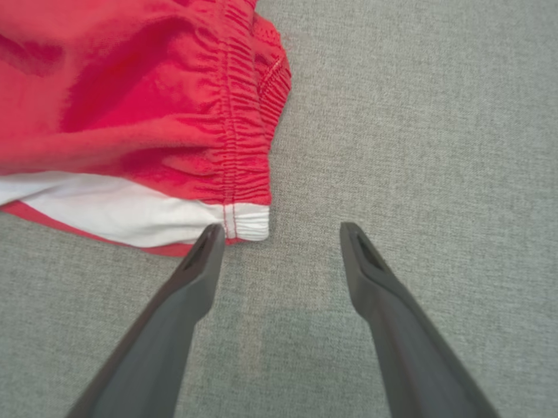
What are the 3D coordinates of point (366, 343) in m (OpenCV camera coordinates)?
(0.040, 0.061, 0.133)

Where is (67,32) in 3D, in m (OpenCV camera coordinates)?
(-0.073, -0.061, 0.094)

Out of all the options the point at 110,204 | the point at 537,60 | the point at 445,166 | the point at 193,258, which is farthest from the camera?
the point at 537,60

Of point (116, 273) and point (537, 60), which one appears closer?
point (116, 273)

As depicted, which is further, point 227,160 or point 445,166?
point 445,166

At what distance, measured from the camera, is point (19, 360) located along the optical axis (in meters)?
0.132

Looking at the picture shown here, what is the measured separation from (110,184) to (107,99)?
0.036m

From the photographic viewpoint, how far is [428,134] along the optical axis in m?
0.155

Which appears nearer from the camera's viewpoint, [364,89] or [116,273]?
[116,273]

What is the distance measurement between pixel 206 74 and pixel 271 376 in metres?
0.130

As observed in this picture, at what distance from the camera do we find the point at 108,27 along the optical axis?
0.309ft

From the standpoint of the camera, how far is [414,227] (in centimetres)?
14.3

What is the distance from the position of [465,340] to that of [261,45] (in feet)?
0.544

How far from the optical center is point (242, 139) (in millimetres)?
108

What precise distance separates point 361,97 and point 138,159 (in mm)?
119

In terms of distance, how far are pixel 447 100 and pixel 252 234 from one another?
0.133m

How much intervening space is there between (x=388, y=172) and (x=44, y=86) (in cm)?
16.3

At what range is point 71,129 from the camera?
0.112 meters

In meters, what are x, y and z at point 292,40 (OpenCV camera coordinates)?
(0.008, -0.099, 0.169)

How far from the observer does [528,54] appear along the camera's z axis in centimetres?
17.3

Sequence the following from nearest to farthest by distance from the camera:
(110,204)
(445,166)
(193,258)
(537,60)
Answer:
(193,258), (110,204), (445,166), (537,60)

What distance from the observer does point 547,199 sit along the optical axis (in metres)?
0.149

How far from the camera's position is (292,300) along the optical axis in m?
0.135
